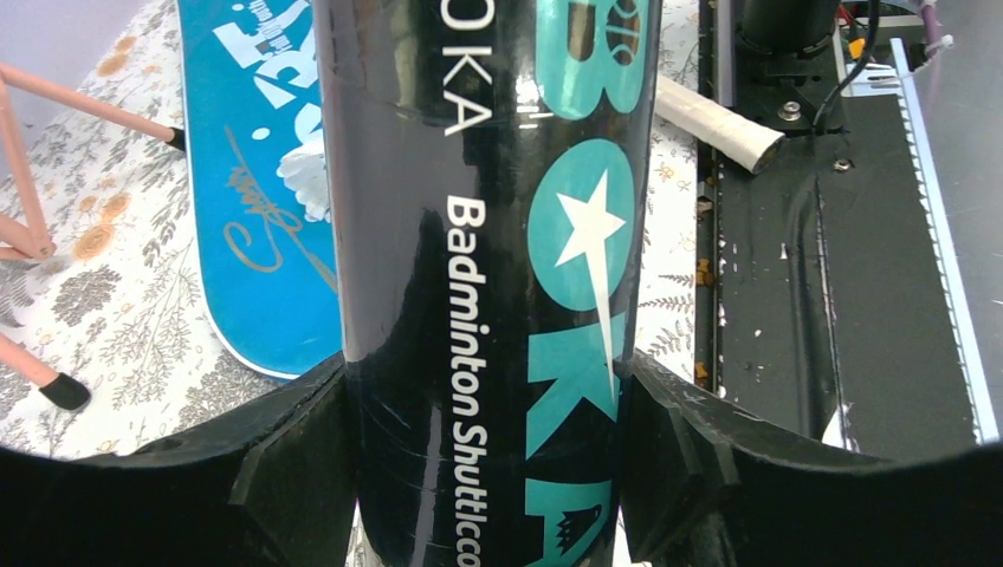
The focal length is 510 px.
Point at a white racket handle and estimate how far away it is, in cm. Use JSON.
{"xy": [743, 141], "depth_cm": 33.8}
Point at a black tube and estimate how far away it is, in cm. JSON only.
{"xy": [489, 95], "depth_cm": 7.0}
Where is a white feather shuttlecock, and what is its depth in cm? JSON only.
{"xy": [301, 171], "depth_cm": 37.2}
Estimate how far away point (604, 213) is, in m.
0.082
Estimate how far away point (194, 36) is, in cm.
57.0
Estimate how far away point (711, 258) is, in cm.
33.0
